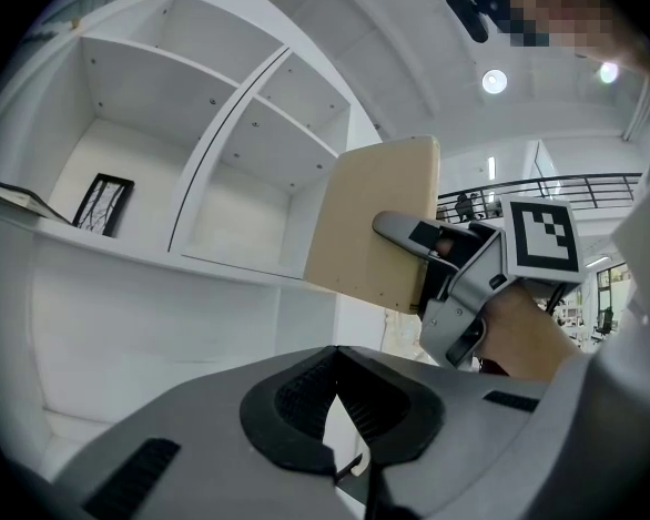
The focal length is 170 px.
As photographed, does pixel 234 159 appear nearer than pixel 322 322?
No

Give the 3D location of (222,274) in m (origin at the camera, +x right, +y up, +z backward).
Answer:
(-0.131, -0.018, -0.197)

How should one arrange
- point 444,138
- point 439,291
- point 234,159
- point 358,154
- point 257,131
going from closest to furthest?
point 439,291 → point 358,154 → point 257,131 → point 234,159 → point 444,138

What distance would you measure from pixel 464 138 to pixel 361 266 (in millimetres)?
5530

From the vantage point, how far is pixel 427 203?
0.15 m

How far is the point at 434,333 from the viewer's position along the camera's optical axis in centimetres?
11.4

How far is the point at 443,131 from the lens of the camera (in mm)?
3086

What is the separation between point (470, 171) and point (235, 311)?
561.9 cm

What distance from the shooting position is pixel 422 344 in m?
0.12

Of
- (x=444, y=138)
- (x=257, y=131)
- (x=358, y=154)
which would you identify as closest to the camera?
(x=358, y=154)

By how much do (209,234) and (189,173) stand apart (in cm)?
24.9

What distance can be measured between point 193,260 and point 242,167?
0.38 meters

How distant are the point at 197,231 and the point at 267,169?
0.822 feet

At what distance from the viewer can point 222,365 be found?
36.5 centimetres

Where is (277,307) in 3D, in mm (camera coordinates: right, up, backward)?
(-146, -146, -497)

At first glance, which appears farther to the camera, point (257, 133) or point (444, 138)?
point (444, 138)

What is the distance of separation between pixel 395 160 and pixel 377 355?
8.48 inches

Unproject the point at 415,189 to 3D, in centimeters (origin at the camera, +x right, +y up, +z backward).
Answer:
(9.9, 8.0, -16.3)

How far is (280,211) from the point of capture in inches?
20.76

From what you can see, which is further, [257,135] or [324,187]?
[324,187]

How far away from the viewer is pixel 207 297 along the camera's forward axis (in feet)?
1.22

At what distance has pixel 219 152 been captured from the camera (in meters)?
0.21

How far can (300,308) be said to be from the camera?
418 millimetres
